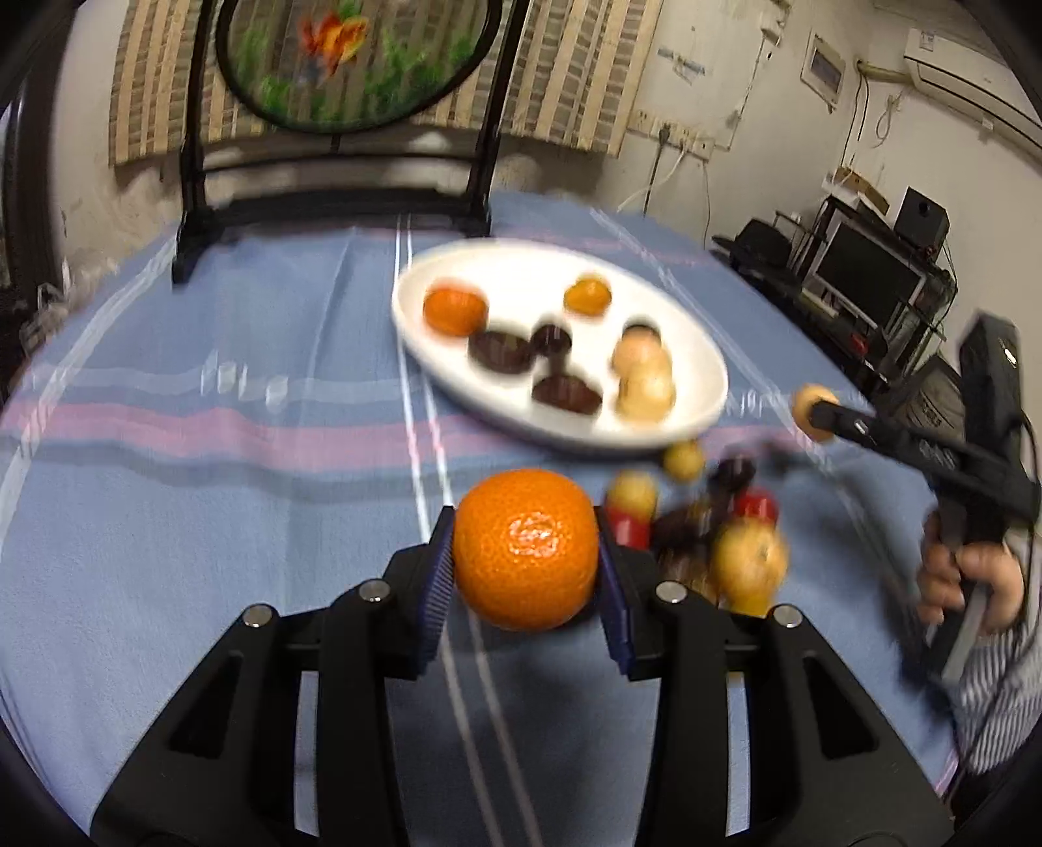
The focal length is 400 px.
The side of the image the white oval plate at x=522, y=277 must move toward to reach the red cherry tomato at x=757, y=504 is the right.
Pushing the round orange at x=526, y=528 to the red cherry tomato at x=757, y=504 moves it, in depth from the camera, farther
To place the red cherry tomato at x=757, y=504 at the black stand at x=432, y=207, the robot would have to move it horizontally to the left in the image.
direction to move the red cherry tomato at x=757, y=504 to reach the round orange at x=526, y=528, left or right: left
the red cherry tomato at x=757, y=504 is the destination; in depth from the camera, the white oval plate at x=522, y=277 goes closer
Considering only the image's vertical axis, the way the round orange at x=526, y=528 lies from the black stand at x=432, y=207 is down.
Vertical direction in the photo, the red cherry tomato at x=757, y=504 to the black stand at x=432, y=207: up.
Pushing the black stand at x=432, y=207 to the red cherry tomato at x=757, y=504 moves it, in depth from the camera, closer
